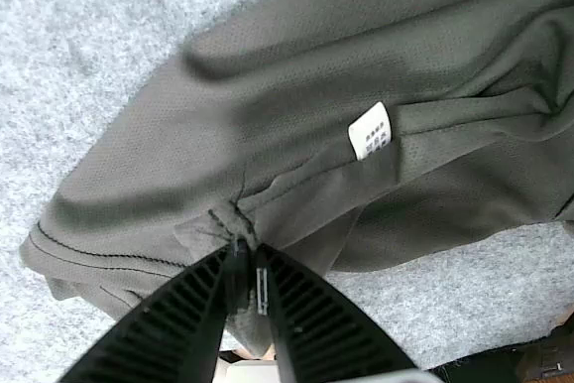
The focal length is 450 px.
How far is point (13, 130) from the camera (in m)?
0.191
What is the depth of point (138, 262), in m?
0.201
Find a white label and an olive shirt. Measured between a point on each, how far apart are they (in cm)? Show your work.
White label: pixel (370, 131), depth ≈ 16.7 cm
Olive shirt: pixel (358, 38), depth ≈ 15.4 cm
Offset in the image plane ≈ 3.1 cm
Depth offset = 16.7 - 15.4 = 1.3 cm
Straight-line distance = √(offset in the image plane² + depth offset²) = √(3.1² + 1.3²) = 3.4 cm
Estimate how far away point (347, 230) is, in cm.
18.9
